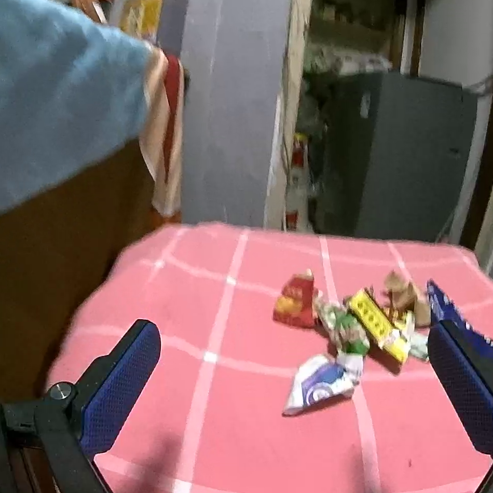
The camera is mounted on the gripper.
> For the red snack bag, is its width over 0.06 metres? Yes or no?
No
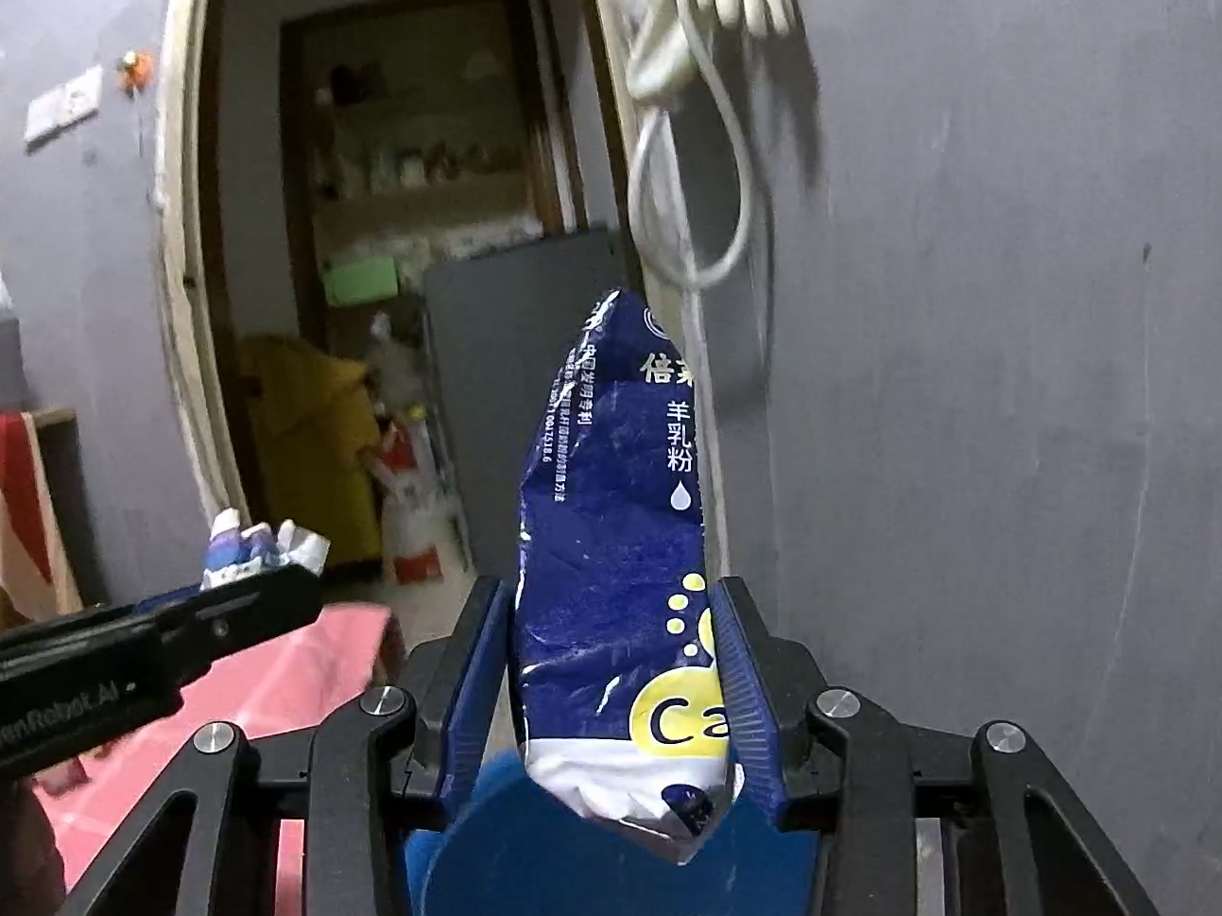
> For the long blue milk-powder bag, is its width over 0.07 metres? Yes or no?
No
